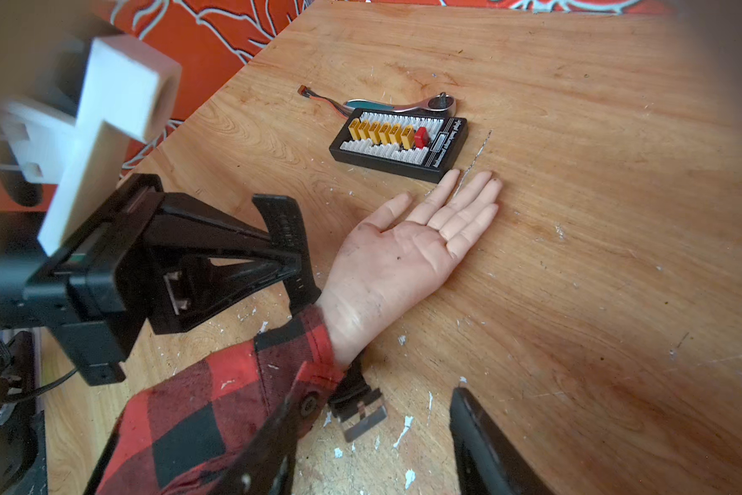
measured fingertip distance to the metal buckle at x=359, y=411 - 13 centimeters.
